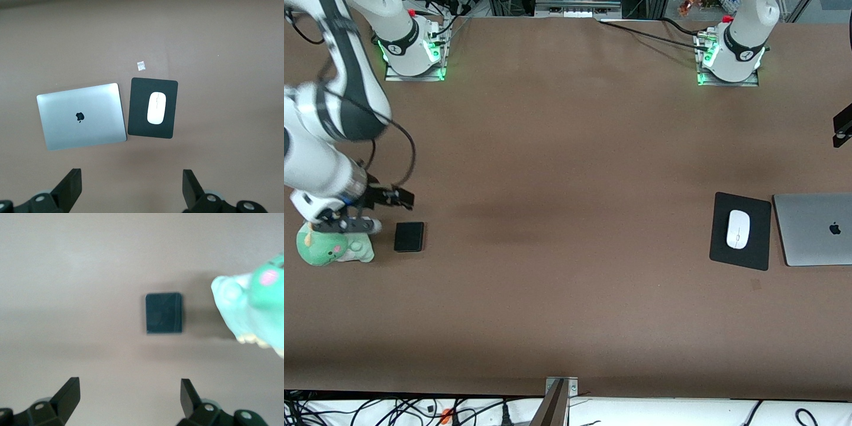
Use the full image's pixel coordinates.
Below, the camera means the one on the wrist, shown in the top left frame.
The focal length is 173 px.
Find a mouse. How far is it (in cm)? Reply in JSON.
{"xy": [156, 108], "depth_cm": 60.7}
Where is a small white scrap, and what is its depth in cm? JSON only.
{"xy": [141, 65], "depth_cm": 59.4}
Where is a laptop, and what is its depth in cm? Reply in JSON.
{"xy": [81, 116], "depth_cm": 60.3}
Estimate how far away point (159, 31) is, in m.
0.57
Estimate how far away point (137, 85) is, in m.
0.60
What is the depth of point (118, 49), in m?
0.59
